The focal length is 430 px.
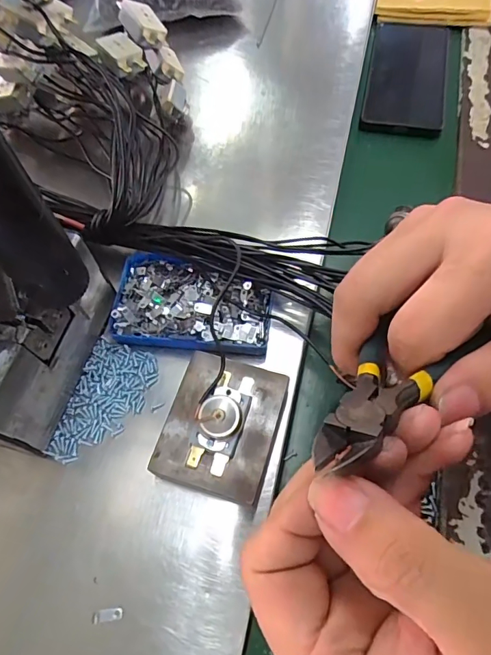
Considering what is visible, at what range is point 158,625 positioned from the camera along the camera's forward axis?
0.237 meters

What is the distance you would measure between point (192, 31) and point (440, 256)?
47.2 centimetres

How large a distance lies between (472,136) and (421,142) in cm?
4.7

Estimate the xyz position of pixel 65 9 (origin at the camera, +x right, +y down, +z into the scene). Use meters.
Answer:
(-0.153, -0.270, 0.369)

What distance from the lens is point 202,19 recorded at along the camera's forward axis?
1.567 ft

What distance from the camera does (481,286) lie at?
14.4 centimetres

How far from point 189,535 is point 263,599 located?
0.476 feet

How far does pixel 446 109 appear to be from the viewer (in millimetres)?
444

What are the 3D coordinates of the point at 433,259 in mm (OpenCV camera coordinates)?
(68, -25, 157)

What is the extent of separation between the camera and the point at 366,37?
46.8cm

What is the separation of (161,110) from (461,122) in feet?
0.965

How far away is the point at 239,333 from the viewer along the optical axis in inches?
11.84

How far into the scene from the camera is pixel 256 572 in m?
0.128

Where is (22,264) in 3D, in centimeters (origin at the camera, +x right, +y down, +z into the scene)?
(-10.2, -2.9, 19.8)

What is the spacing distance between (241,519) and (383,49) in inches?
19.64

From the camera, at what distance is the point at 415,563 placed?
0.346 ft

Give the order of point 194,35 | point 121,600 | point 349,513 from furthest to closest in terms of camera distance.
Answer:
1. point 194,35
2. point 121,600
3. point 349,513

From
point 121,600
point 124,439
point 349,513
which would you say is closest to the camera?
point 349,513

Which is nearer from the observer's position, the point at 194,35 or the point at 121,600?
the point at 121,600

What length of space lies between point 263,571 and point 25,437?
18.4 cm

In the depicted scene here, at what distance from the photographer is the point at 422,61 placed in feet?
1.577

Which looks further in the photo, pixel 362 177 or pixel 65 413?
pixel 362 177

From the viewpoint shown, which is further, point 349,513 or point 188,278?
point 188,278
